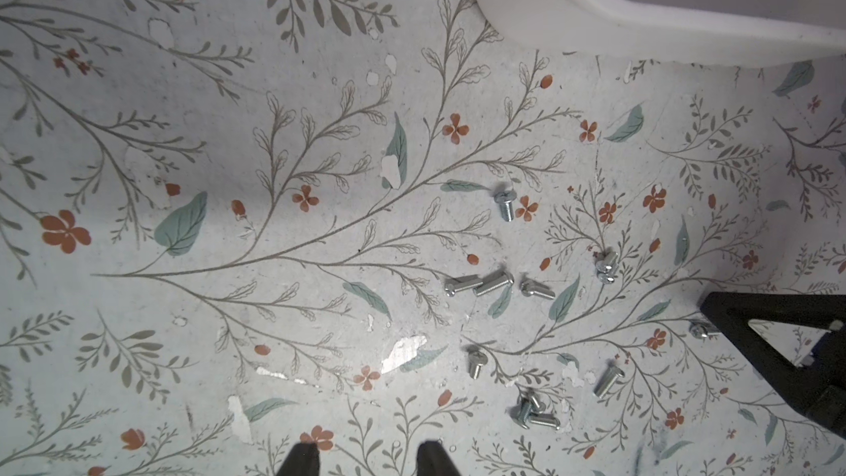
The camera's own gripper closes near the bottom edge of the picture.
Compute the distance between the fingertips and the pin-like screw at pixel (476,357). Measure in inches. Close to 5.0 in.
